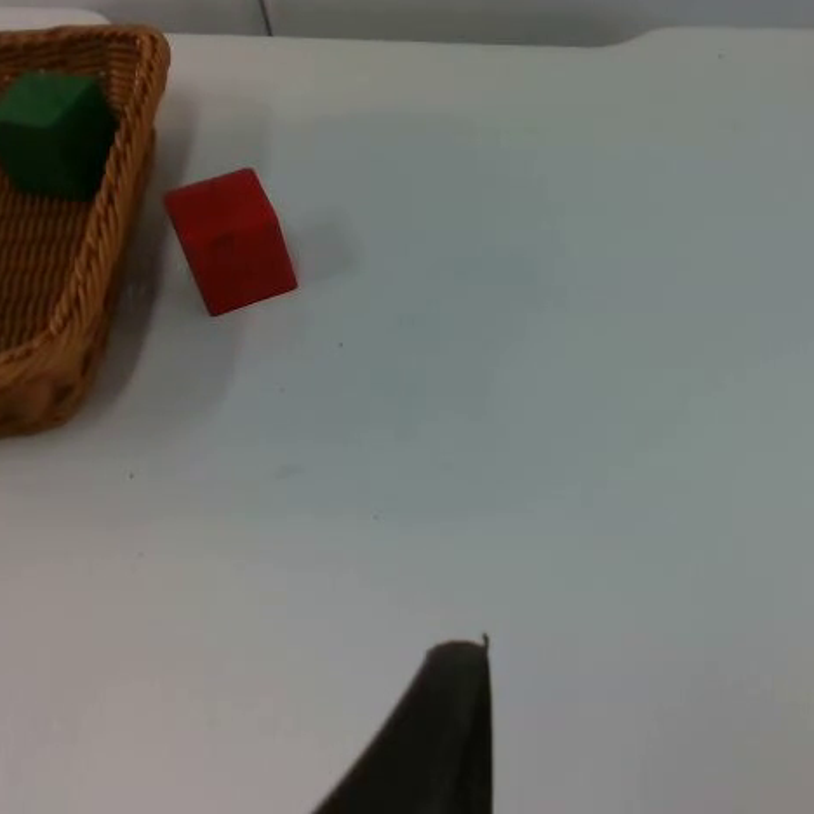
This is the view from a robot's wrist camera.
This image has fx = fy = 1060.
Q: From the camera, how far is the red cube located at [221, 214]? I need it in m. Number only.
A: 0.541
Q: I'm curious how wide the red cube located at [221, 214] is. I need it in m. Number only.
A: 0.047
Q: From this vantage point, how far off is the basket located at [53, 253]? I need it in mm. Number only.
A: 587
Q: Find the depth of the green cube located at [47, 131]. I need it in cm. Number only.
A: 57.6
